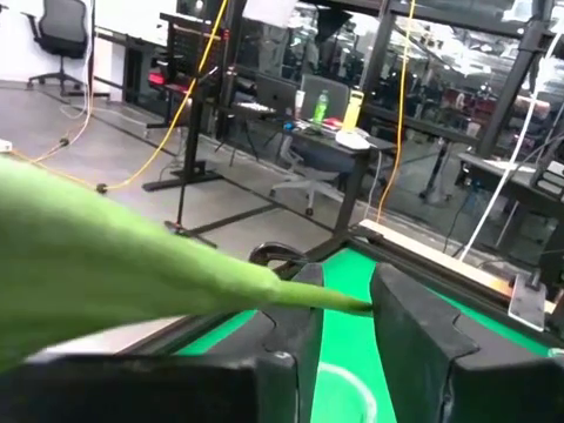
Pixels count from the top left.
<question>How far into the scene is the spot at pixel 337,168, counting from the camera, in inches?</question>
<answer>114.0 in</answer>
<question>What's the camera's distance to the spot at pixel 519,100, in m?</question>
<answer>1.064 m</answer>
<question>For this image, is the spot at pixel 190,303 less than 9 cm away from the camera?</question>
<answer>yes</answer>
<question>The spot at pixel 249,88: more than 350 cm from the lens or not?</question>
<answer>no</answer>
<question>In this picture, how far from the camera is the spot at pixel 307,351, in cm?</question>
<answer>6.6 cm</answer>
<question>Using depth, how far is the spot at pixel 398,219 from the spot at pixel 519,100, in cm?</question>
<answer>232.9 cm</answer>
